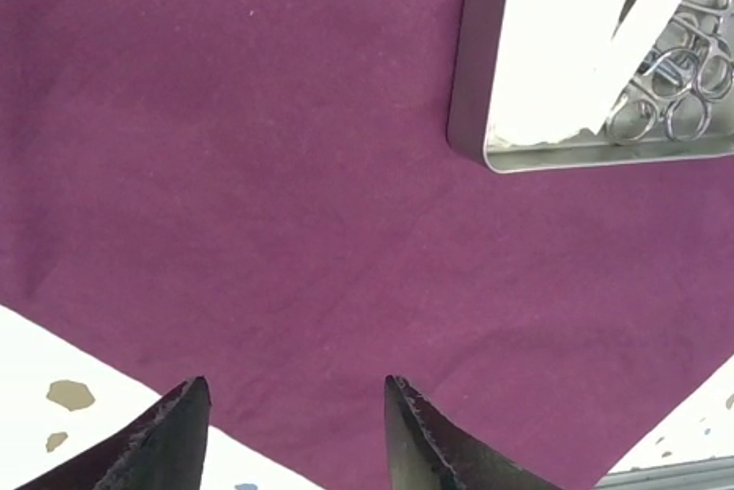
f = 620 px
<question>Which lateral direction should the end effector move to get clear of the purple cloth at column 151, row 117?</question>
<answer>Right.</answer>
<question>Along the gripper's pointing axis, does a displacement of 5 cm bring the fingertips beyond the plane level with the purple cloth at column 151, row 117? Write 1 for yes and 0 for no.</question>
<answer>0</answer>
